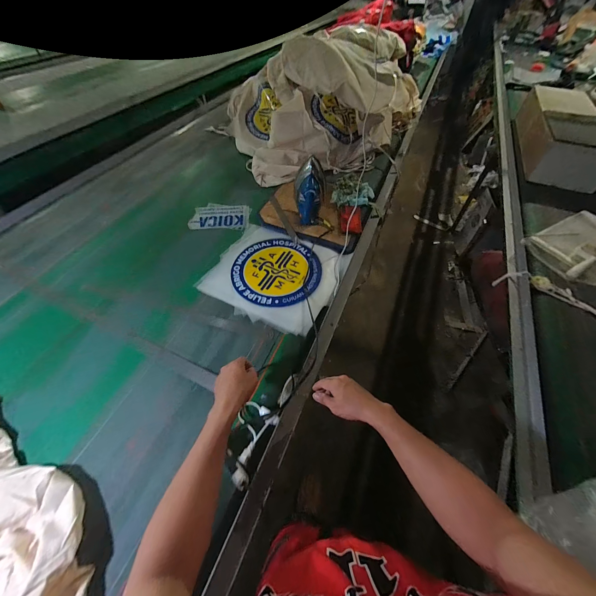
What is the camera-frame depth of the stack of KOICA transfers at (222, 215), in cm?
107.2
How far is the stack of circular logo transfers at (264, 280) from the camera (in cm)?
88.4
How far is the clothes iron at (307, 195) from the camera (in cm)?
92.7
